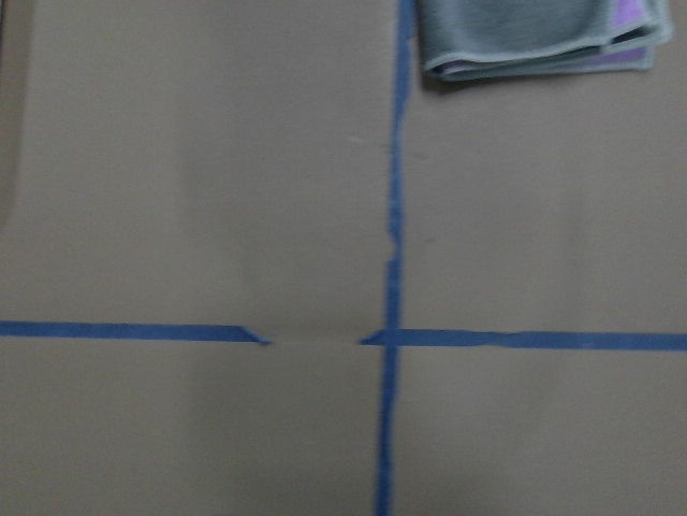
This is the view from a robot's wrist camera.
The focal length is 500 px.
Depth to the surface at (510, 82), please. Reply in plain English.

Roughly 12.0 inches.

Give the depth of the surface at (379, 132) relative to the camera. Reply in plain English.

It's about 11.9 inches away.

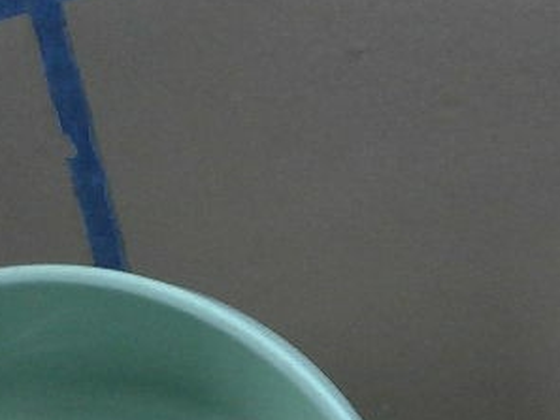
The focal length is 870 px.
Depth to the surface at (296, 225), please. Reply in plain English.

Roughly 9.3 inches.

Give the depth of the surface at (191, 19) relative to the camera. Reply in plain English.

It's about 9.5 inches away.

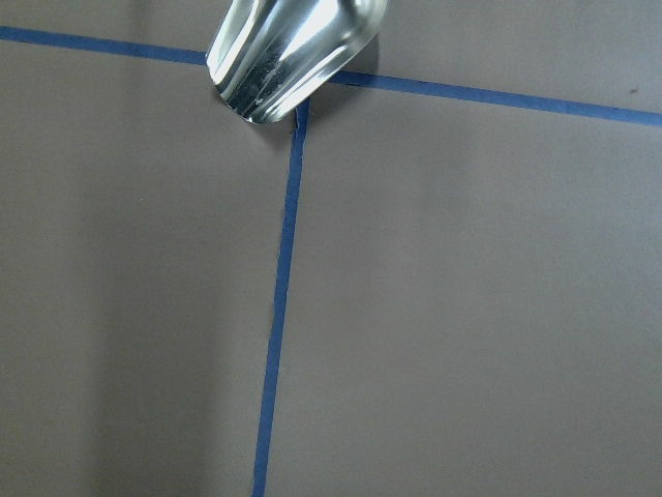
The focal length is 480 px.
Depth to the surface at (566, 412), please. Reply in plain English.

Roughly 15.2 inches.

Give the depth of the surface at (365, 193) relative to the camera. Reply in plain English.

It's about 14.6 inches away.

